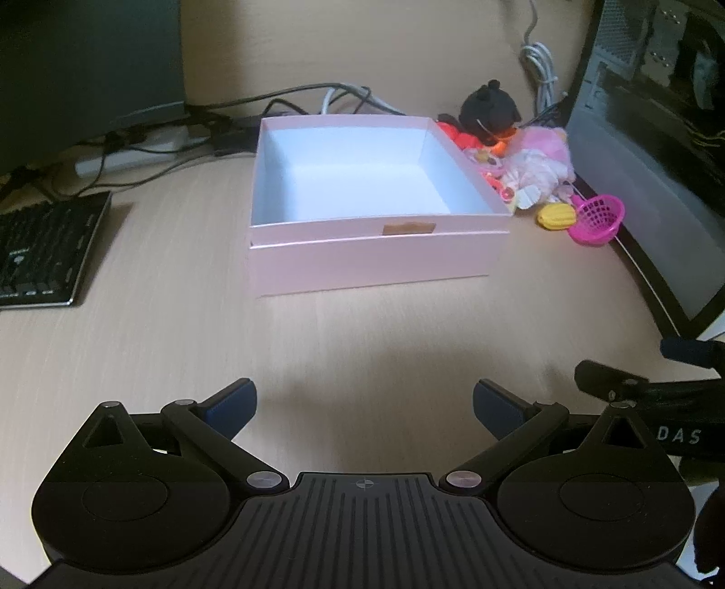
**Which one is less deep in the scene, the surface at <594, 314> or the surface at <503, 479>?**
The surface at <503, 479>

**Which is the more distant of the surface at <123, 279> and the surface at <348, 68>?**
The surface at <348, 68>

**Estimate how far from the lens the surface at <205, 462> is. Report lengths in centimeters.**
6.6 cm

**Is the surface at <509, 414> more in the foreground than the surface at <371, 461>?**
Yes

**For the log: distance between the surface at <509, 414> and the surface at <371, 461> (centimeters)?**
10.5 cm

